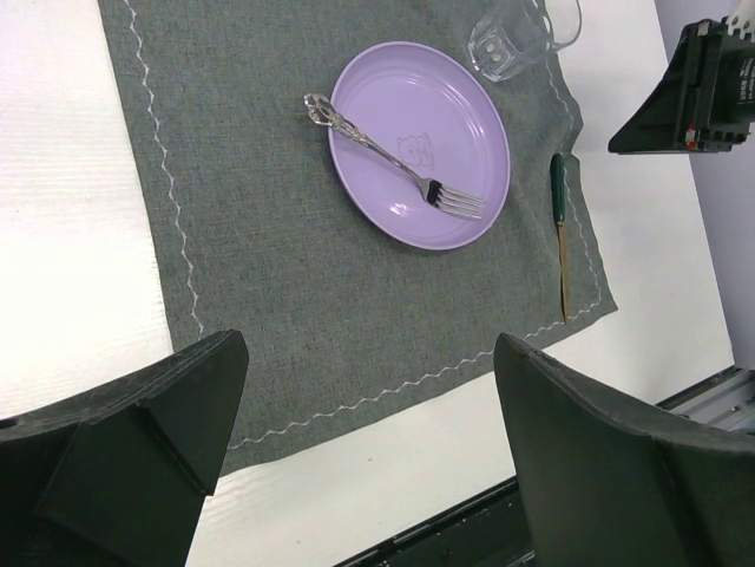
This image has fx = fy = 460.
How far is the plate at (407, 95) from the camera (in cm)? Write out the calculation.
Physical size ≈ 20.0 cm
Edges: (419, 44), (419, 247)
Size in pixels = 247 - 44 = 203 px
Distance = focal length * physical size / size in pixels = 460 * 20.0 / 203 = 45.3 cm
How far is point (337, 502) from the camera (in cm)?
37.9
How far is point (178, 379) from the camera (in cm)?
10.1
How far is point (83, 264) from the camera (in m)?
0.315
